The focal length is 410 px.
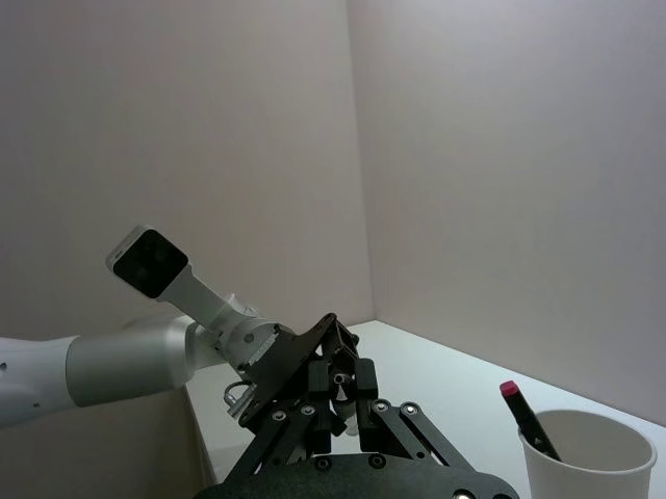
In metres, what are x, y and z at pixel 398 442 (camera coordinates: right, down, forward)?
(0.023, 0.066, 0.140)

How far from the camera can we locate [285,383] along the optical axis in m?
0.256

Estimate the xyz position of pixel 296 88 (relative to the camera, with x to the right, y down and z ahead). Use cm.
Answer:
(-7.4, -34.1, 86.5)

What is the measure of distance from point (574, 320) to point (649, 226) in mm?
164

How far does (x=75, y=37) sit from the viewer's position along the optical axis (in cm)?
68.7

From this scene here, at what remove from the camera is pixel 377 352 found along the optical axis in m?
0.825

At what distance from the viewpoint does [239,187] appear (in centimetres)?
83.8

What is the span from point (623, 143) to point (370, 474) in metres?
0.531

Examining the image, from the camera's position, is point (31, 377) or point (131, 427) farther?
point (131, 427)

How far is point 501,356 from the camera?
695 mm

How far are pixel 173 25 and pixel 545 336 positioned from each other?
0.832 m

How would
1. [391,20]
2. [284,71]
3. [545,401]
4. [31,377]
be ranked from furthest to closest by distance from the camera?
1. [284,71]
2. [391,20]
3. [545,401]
4. [31,377]

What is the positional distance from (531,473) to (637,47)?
1.500 feet

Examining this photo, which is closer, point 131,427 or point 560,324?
point 560,324

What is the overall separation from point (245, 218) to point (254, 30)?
37.7cm

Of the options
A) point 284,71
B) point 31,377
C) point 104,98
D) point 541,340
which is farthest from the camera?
point 284,71

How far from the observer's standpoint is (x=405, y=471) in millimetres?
108

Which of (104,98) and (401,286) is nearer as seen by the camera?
(104,98)

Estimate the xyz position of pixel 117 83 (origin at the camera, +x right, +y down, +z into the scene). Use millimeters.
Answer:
(-379, -295, 720)

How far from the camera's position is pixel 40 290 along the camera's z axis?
70.8 cm

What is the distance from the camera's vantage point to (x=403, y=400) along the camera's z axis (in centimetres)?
62.6

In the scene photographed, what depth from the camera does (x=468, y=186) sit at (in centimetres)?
69.0
